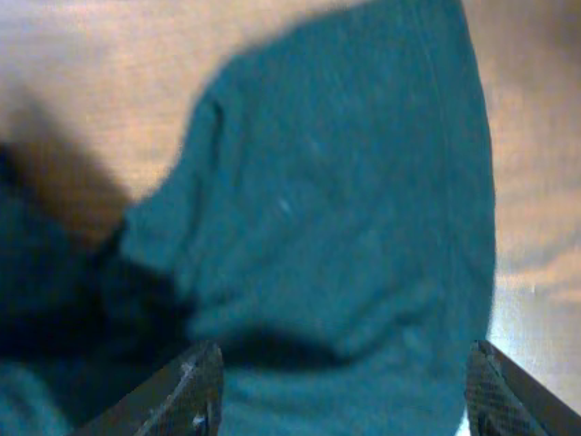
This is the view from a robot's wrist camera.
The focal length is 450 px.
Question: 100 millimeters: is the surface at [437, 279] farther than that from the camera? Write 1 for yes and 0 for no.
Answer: 1

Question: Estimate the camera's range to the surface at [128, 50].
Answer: 329 millimeters.

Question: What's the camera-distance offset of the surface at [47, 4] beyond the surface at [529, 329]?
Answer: 143 millimeters.

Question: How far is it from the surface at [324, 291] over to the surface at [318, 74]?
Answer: 130 millimeters.

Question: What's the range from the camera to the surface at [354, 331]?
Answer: 262 millimeters.

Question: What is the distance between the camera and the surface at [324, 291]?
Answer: 270 millimeters.

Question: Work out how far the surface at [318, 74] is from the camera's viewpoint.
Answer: 264 millimeters.

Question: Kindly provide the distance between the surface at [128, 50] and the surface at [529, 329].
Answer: 317 millimeters.

